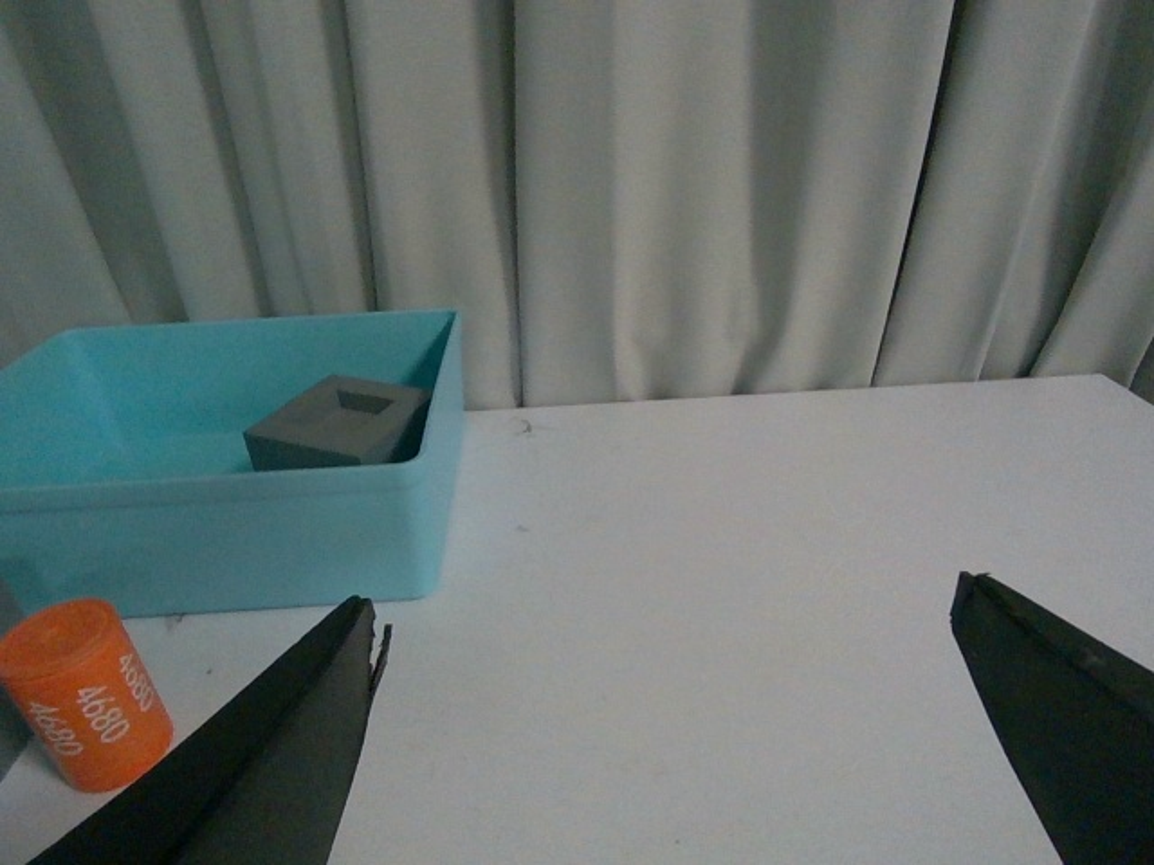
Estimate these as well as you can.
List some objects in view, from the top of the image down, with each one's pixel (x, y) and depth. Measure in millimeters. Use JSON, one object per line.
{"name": "gray curtain", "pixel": [621, 199], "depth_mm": 537}
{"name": "gray object", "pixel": [339, 420], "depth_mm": 469}
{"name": "orange pill bottle", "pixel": [78, 680], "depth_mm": 304}

